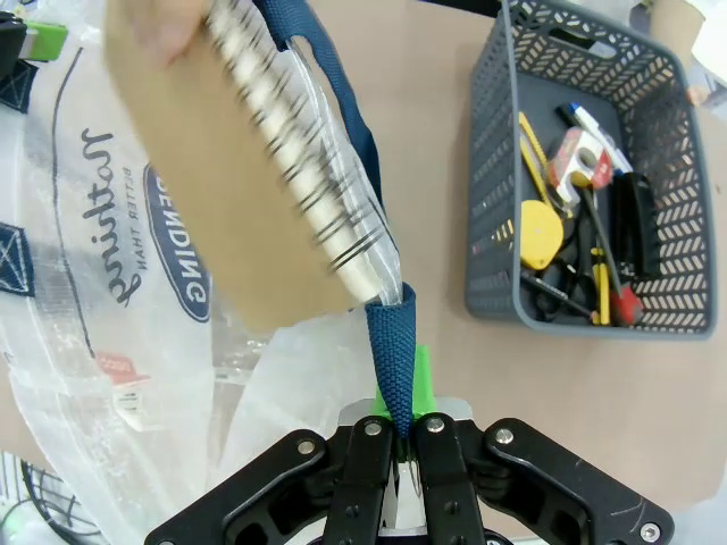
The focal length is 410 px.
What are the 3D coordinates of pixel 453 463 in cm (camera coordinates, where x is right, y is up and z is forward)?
(1.9, -4.2, 8.7)

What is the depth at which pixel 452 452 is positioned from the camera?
0.301 feet

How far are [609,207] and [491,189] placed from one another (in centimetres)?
16.3

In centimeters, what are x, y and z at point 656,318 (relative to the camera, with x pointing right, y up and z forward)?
(27.7, -3.7, 33.1)

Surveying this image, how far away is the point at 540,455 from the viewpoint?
0.290 ft

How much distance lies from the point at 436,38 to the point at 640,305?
0.35 meters

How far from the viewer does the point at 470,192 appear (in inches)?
14.47

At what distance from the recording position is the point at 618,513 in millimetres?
66

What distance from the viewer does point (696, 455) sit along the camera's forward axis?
38.0cm

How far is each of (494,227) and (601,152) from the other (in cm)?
16.8

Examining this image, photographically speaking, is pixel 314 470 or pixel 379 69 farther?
pixel 379 69

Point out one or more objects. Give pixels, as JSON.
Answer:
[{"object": "navy strap handle", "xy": [393, 341]}, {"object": "dark grey mesh basket", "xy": [489, 227]}]

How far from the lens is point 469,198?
0.36 metres

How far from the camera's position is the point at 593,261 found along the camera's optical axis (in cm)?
35.3

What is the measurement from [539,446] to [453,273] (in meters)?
0.28

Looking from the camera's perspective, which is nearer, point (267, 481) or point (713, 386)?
point (267, 481)

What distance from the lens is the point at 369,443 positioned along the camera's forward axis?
0.10 metres
